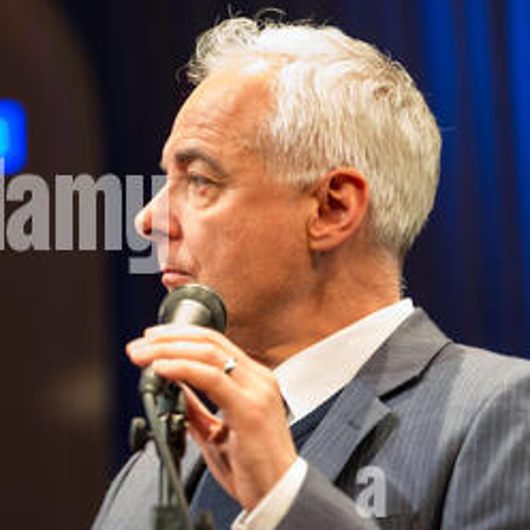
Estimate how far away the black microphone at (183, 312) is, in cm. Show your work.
Edge pixels: (194, 284), (164, 393)
True size across the line of sight ≈ 7.7 cm
Size in the image = √((194 - 164)² + (393 - 284)²) = 113 px
Focal length ≈ 5100 px
Distance from the camera = focal length × true size / size in the image = 5100 × 7.7 / 113 = 347.5 cm
